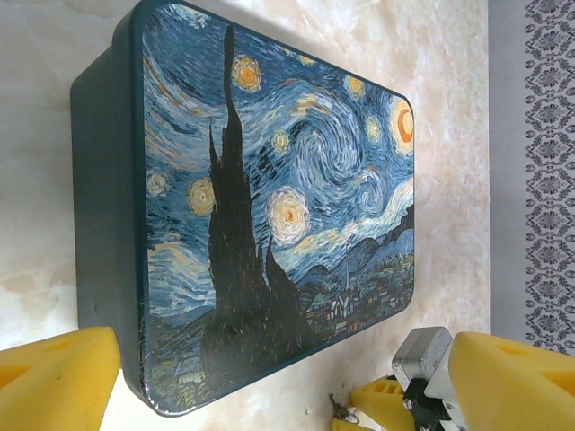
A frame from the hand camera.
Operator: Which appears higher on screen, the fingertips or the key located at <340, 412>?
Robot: In the picture, the fingertips appear higher than the key located at <340, 412>.
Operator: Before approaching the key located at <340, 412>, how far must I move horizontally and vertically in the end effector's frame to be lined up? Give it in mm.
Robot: It's 47 mm right and 200 mm down.
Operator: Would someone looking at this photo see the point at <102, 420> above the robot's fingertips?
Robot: No.
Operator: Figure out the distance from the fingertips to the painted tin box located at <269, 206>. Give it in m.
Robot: 0.056 m, roughly.
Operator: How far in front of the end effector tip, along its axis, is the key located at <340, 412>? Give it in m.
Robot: 0.122 m in the pointing direction.
